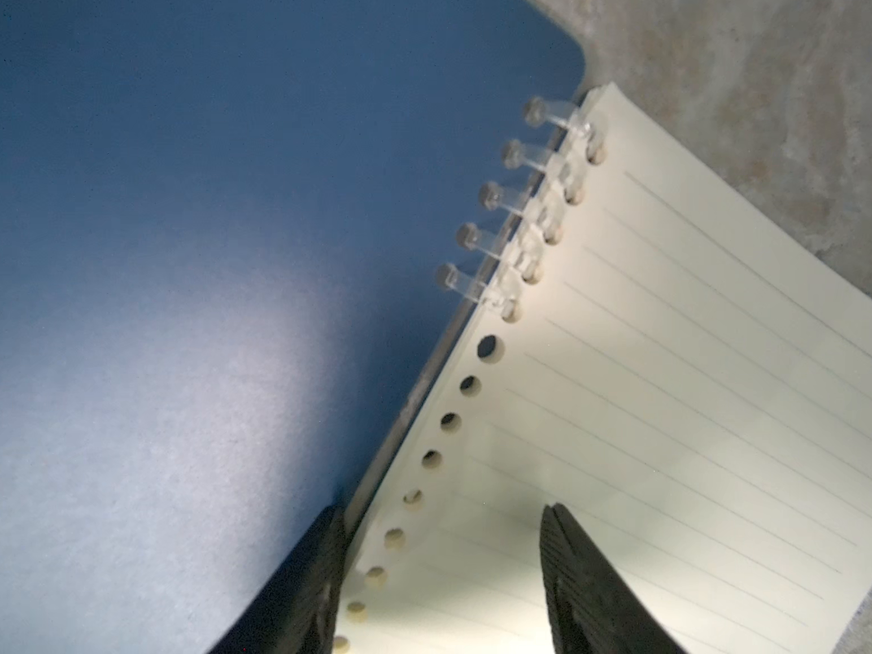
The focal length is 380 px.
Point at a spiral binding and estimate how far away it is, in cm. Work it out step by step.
Location: (538, 205)
Edges: (485, 183), (561, 223)
Size in the image = sqrt((561 - 485)^2 + (223 - 183)^2) = 86 px
True size: about 2.1 cm
Distance = focal length * true size / size in the image = 380 * 2.1 / 86 = 9.3 cm
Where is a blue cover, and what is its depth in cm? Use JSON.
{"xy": [188, 168], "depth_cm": 7.8}
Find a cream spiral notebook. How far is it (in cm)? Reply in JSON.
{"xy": [689, 389], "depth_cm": 10.8}
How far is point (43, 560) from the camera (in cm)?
8.8
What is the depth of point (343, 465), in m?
0.096
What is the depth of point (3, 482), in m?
0.084
